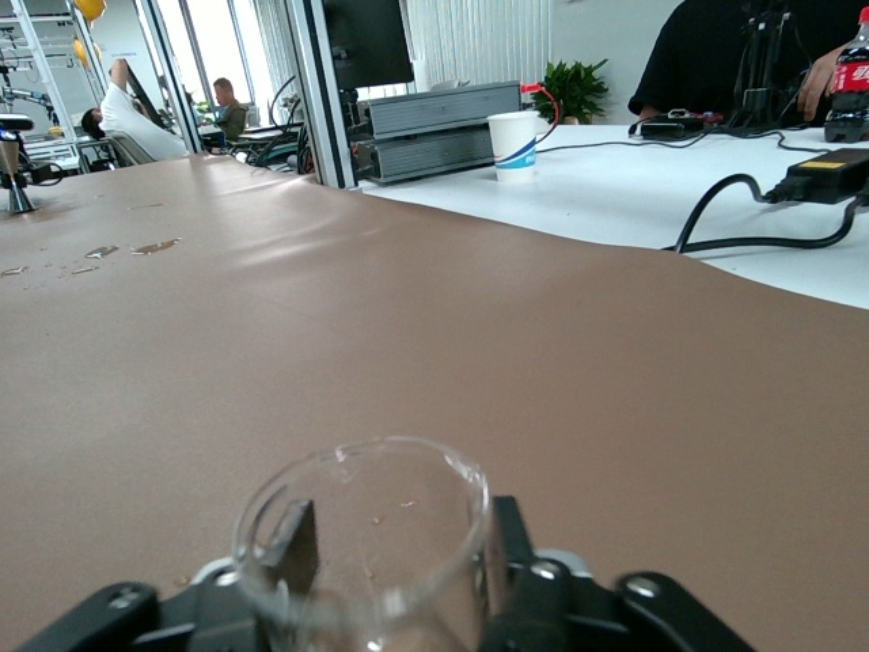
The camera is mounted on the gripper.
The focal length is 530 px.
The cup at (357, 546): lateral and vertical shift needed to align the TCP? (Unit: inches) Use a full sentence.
Depth aside, aligning with the cup at (357, 546) needs a move of 0.6 inches left and 0.3 inches down.
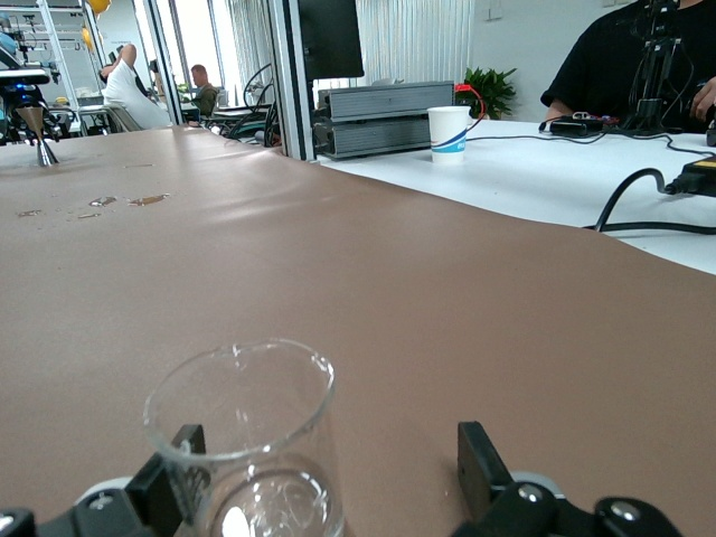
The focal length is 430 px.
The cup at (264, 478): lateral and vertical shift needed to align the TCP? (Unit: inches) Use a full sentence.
Depth aside, aligning with the cup at (264, 478) needs a move of 0.8 inches left and 0.2 inches down.
